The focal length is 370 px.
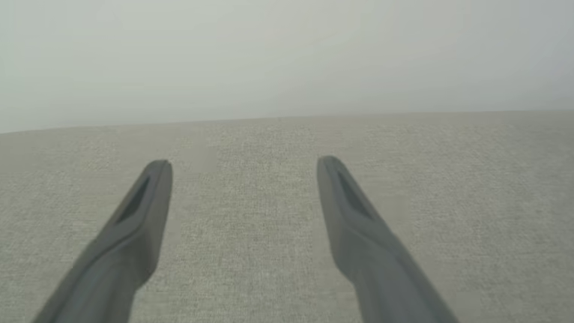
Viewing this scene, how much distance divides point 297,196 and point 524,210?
0.168 metres

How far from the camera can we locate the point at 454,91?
23.91 inches

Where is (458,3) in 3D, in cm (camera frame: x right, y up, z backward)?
(25.0, 23.0, -53.2)

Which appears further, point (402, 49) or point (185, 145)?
point (402, 49)

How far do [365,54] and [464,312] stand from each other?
0.437 m

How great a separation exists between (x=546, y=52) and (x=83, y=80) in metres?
0.745

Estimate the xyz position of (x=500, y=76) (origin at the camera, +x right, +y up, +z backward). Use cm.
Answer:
(34.1, 13.6, -59.5)

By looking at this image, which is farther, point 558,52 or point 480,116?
point 558,52

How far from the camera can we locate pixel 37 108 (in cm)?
60.7

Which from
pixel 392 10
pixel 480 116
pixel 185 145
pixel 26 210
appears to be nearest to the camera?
pixel 26 210

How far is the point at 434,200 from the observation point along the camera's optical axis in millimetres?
292

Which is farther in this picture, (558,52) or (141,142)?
(558,52)

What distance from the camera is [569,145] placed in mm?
362

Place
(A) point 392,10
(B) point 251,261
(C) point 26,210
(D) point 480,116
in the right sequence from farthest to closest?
(A) point 392,10
(D) point 480,116
(C) point 26,210
(B) point 251,261

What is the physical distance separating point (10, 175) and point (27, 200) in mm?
68

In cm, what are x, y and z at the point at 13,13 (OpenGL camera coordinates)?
(-42.1, 22.8, -51.7)

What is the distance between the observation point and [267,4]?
52.4 centimetres

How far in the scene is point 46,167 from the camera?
351mm

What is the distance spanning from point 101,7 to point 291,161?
405mm

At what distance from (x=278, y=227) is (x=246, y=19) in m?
0.376

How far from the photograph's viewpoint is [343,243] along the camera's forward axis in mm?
85

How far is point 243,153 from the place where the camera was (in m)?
0.359

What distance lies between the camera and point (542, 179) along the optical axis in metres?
0.312
